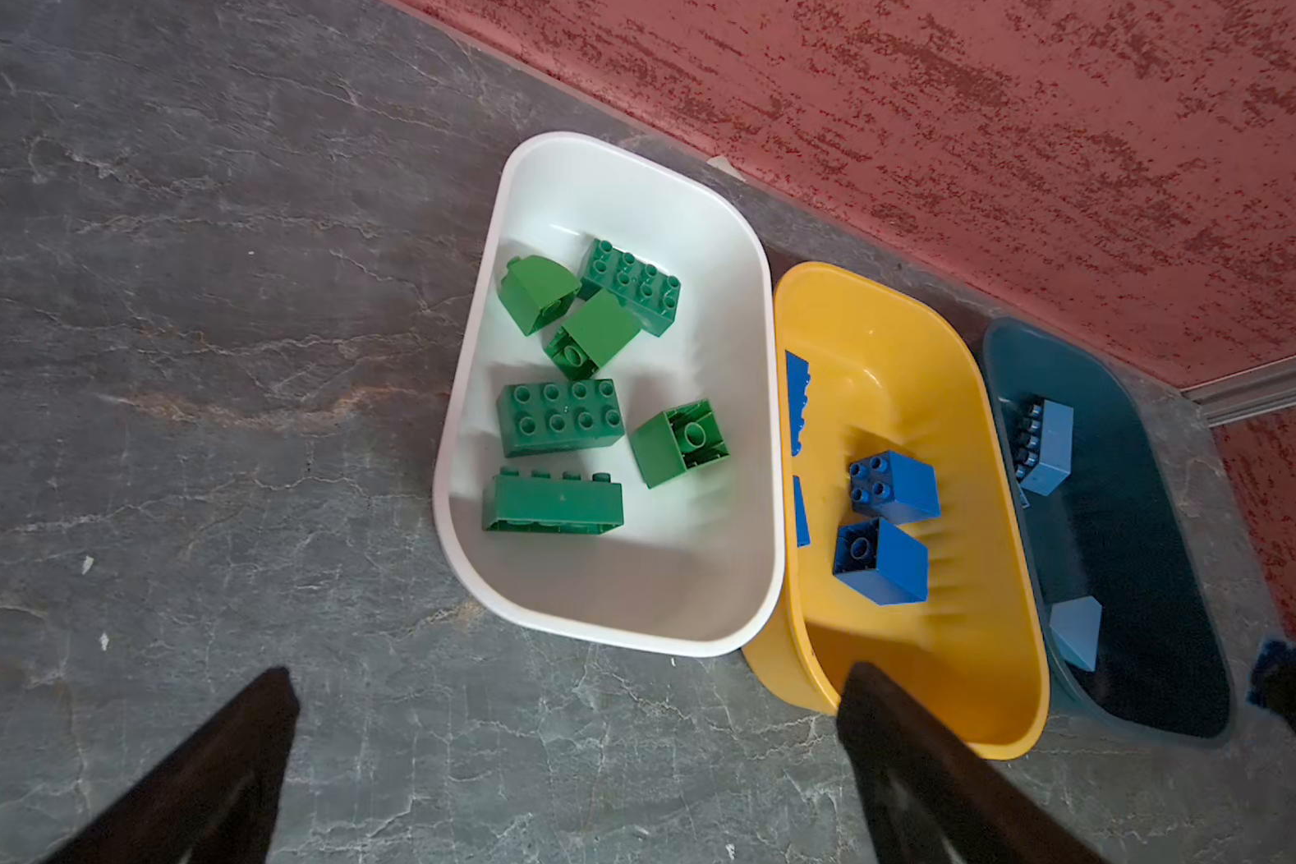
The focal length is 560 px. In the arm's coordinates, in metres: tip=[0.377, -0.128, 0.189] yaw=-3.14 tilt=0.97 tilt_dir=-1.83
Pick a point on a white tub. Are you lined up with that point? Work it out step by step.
White tub: pixel (668, 585)
Going straight down, the gripper lands at: (418, 686)
Offset right in the image ~ 0.123 m
Offset up in the image ~ 0.043 m
Image right, in the arm's axes = (cos(yaw), sin(yaw)) = (cos(-3.14), sin(-3.14)) = (-1.000, -0.002)
Image up, in the arm's axes = (-sin(yaw), cos(yaw)) = (0.002, -1.000)
Move = offset right * image right + offset up * image up = 0.123 * (-1.000, -0.002) + 0.043 * (0.002, -1.000) = (-0.123, -0.043) m
Goal = tip + move = (0.377, -0.128) + (-0.123, -0.043) = (0.254, -0.171) m
Length of the move = sqrt((-0.123)**2 + (-0.043)**2) = 0.130 m
Lined up (within 0.02 m)? 0.130 >= 0.02, so no
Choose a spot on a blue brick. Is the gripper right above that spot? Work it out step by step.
Blue brick: pixel (893, 489)
Going straight down, the gripper lands at: (418, 686)
Offset right in the image ~ 0.270 m
Offset up in the image ~ 0.097 m
Image right, in the arm's axes = (cos(yaw), sin(yaw)) = (cos(-3.14), sin(-3.14)) = (-1.000, -0.002)
Image up, in the arm's axes = (-sin(yaw), cos(yaw)) = (0.002, -1.000)
Move = offset right * image right + offset up * image up = 0.270 * (-1.000, -0.002) + 0.097 * (0.002, -1.000) = (-0.270, -0.098) m
Goal = tip + move = (0.377, -0.128) + (-0.270, -0.098) = (0.107, -0.226) m
Length of the move = sqrt((-0.270)**2 + (-0.098)**2) = 0.287 m
Lined up (within 0.02 m)? 0.287 >= 0.02, so no
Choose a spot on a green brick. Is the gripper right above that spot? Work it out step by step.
Green brick: pixel (553, 417)
Going straight down, the gripper lands at: (418, 686)
Offset right in the image ~ 0.051 m
Offset up in the image ~ 0.115 m
Image right, in the arm's axes = (cos(yaw), sin(yaw)) = (cos(-3.14), sin(-3.14)) = (-1.000, -0.002)
Image up, in the arm's axes = (-sin(yaw), cos(yaw)) = (0.002, -1.000)
Move = offset right * image right + offset up * image up = 0.051 * (-1.000, -0.002) + 0.115 * (0.002, -1.000) = (-0.051, -0.115) m
Goal = tip + move = (0.377, -0.128) + (-0.051, -0.115) = (0.326, -0.243) m
Length of the move = sqrt((-0.051)**2 + (-0.115)**2) = 0.126 m
Lined up (within 0.02 m)? 0.126 >= 0.02, so no
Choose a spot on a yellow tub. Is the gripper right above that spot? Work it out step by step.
Yellow tub: pixel (893, 373)
Going straight down, the gripper lands at: (418, 686)
Offset right in the image ~ 0.315 m
Offset up in the image ~ 0.185 m
Image right, in the arm's axes = (cos(yaw), sin(yaw)) = (cos(-3.14), sin(-3.14)) = (-1.000, -0.002)
Image up, in the arm's axes = (-sin(yaw), cos(yaw)) = (0.002, -1.000)
Move = offset right * image right + offset up * image up = 0.315 * (-1.000, -0.002) + 0.185 * (0.002, -1.000) = (-0.315, -0.186) m
Goal = tip + move = (0.377, -0.128) + (-0.315, -0.186) = (0.062, -0.314) m
Length of the move = sqrt((-0.315)**2 + (-0.186)**2) = 0.366 m
Lined up (within 0.02 m)? 0.366 >= 0.02, so no
